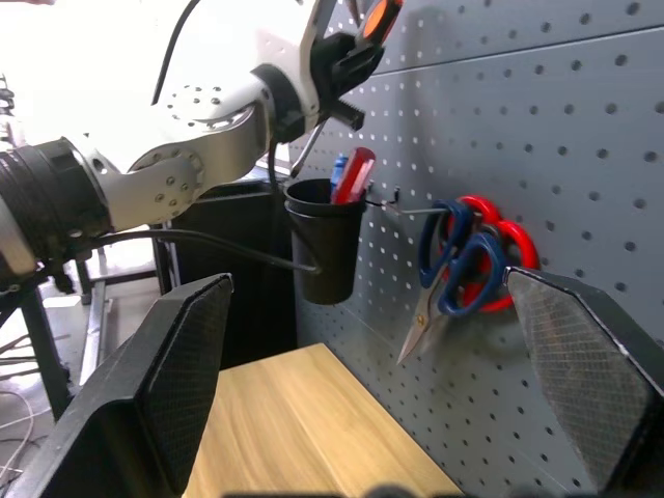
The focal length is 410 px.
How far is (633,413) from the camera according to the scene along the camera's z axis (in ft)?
0.206

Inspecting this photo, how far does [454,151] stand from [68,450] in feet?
1.070

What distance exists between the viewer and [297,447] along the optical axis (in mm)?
422

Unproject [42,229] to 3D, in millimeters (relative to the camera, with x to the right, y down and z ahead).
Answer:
(-145, -10, 204)

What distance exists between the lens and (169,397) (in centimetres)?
6.9

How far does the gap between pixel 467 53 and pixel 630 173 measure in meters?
0.151

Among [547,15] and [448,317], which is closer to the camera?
[547,15]

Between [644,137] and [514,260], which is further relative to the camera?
[514,260]

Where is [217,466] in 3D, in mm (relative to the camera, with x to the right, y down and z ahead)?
(-109, 213, 396)

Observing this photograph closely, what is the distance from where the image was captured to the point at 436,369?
15.38 inches

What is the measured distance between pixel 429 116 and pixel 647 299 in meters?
0.215

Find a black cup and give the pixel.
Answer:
(325, 243)

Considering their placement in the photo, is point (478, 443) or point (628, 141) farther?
point (478, 443)

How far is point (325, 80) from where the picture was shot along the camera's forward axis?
30.6 centimetres

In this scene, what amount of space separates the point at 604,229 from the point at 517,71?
0.119 m

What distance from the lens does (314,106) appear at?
0.304 meters

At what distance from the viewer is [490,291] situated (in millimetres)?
297

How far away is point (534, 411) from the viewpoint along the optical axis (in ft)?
0.957
